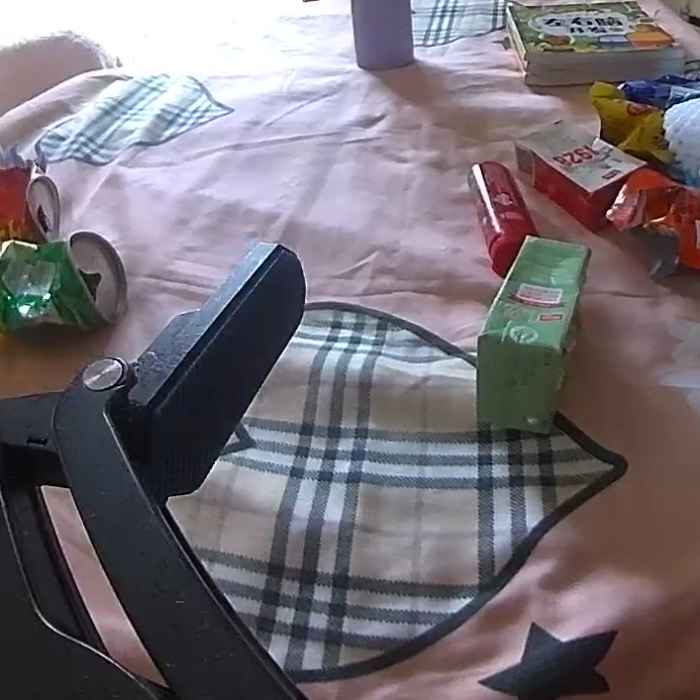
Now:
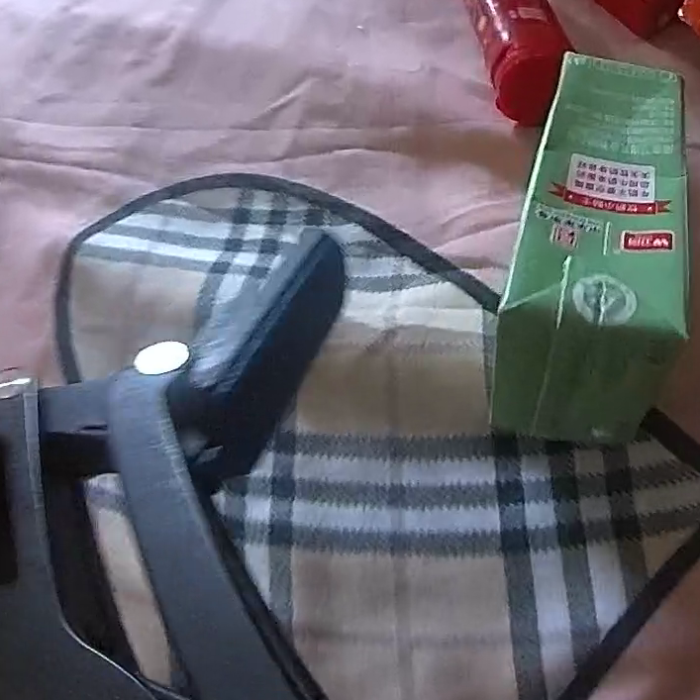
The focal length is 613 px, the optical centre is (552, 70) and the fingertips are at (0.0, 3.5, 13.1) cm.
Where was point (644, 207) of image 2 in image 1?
[553, 304]
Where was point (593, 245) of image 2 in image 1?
[524, 317]
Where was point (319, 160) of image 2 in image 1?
[384, 297]
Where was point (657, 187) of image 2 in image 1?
[562, 297]
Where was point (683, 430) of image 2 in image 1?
[583, 432]
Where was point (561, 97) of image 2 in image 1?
[520, 257]
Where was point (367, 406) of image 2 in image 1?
[410, 416]
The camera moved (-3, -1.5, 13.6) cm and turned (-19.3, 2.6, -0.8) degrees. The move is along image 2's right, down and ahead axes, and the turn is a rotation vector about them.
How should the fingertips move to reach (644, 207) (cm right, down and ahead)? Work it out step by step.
In image 1: (553, 304)
Lens distortion: small
With the camera's turn undone = (553, 304) rotated by (19.3, -2.6, 0.8) degrees = (524, 87)
Parallax in x = 524 - 644 = -120 px
Pixels from centre = 524 - 552 = -28 px
Depth = (focal length * move right - pixels from centre * move ahead) / parallax = (613 * (-3) - (-28) * 13.6) / (-120) = (-1839 - (-380.8)) / (-120) = -1458.2 / (-120) = 12.2 cm
Right of the camera = (x - centre x) * depth / focal length = (644 - 552) * 12.2 / 613 = 1.8 cm
Down from the camera = (y - centre y) * depth / focal length = (207 - 70) * 12.2 / 613 = 2.7 cm
From the fingertips = (right, down, depth) - fingertips = (1.8, 2.7, 12.2) - (0.0, 3.5, 13.1) = (1.8, -0.8, -0.9) cm
Is that point where the fingertips would close? yes
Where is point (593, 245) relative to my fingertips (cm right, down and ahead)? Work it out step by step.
In image 1: (524, 317)
Lens distortion: too large to triangulate
Depth ~ 10.6 cm
Right of the camera = (x - centre x) * depth / focal length = (593 - 552) * 10.6 / 613 = 0.7 cm
Down from the camera = (y - centre y) * depth / focal length = (245 - 70) * 10.6 / 613 = 3.0 cm
From the fingertips = (right, down, depth) - fingertips = (0.7, 3.0, 10.6) - (0.0, 3.5, 13.1) = (0.7, -0.5, -2.5) cm
Is that point where the fingertips would close? maybe
